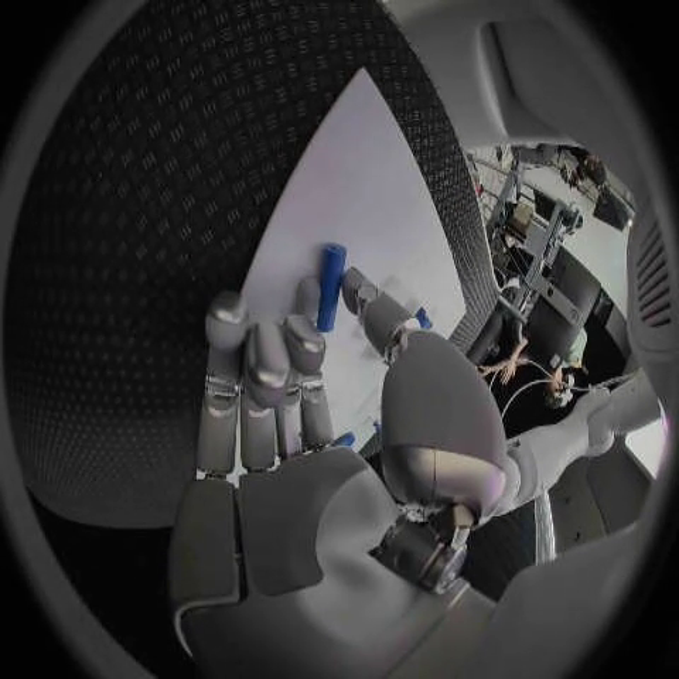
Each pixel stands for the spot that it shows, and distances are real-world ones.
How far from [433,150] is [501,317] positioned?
1.428m

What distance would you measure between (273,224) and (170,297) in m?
0.069

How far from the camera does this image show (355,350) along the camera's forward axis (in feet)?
0.649

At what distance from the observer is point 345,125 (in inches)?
3.11

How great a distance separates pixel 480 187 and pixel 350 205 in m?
1.685

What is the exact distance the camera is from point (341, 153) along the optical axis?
88mm

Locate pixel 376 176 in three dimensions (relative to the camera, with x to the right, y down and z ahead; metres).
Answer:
(0.028, -0.084, 0.105)

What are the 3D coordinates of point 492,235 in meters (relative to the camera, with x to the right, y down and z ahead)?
(0.963, -0.501, 0.858)

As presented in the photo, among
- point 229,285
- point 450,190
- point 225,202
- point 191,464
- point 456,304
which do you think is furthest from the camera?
point 456,304

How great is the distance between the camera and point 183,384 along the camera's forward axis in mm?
116

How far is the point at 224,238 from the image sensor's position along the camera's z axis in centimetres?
8.7

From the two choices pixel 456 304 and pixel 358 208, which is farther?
pixel 456 304

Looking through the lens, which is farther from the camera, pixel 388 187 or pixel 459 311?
pixel 459 311

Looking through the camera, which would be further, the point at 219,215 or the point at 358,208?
the point at 358,208

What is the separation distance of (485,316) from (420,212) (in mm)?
552

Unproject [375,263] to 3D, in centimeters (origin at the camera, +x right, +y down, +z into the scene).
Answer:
(3.3, -4.8, 14.6)

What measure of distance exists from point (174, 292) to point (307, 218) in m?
0.084

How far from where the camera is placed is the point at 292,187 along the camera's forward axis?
0.284 feet

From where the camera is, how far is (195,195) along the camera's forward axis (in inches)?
2.69

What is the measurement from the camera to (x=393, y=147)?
0.098 meters

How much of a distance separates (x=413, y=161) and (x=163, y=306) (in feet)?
0.598

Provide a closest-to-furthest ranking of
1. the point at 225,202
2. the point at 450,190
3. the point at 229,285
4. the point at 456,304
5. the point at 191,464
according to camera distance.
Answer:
the point at 225,202
the point at 229,285
the point at 450,190
the point at 191,464
the point at 456,304

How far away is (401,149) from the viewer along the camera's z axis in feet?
0.329
